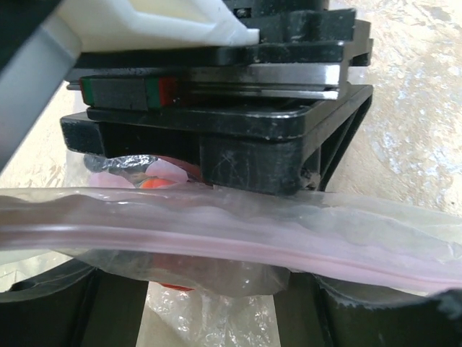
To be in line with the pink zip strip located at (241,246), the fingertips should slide 1.2cm to the right.
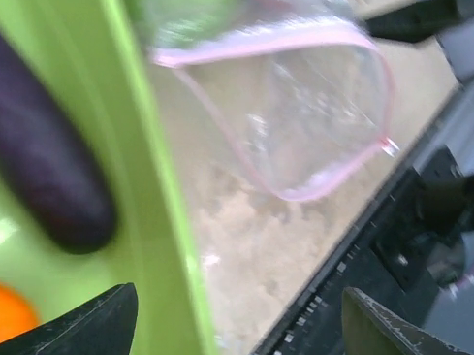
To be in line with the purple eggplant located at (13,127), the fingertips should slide 11.7cm to the left.
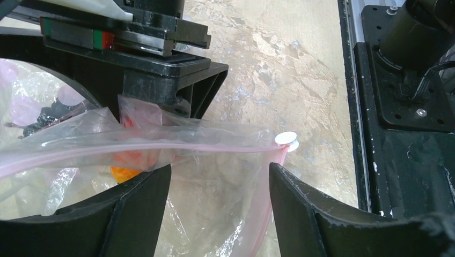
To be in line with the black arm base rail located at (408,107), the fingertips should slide 19.5cm to the right.
